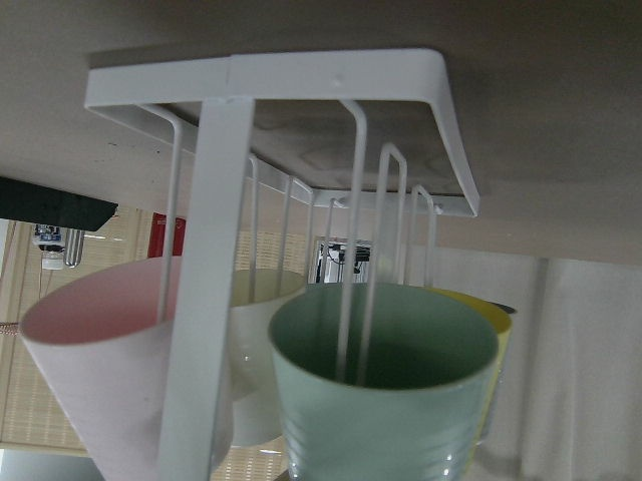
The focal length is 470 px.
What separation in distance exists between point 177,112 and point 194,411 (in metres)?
0.128

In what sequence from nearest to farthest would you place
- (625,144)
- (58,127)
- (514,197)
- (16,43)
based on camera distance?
(16,43)
(625,144)
(58,127)
(514,197)

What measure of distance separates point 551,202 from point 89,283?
291 mm

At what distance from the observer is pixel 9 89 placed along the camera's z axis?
207 millimetres

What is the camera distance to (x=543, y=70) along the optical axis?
0.135m

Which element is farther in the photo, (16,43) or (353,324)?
(353,324)

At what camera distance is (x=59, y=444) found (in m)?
1.702

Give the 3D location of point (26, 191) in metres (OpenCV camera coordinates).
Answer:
(-0.356, -0.062, 0.561)

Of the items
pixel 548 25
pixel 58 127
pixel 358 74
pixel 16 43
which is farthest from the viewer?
pixel 58 127

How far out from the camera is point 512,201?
335 mm

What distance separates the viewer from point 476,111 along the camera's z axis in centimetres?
17.2

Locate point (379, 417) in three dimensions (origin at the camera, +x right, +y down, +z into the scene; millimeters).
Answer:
(17, 52, 140)

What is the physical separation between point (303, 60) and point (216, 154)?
4.0 centimetres

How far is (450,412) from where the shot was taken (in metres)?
0.142

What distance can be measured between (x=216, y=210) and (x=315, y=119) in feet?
0.250

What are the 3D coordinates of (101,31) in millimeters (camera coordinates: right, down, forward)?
(-67, -65, 142)

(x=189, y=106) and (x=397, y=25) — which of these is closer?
(x=397, y=25)

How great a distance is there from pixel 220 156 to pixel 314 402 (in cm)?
8.4

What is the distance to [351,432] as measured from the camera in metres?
0.143

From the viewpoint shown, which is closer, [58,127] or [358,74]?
[358,74]

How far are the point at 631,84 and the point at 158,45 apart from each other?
0.144 meters

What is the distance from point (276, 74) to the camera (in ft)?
0.473

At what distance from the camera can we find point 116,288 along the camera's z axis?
0.713 feet
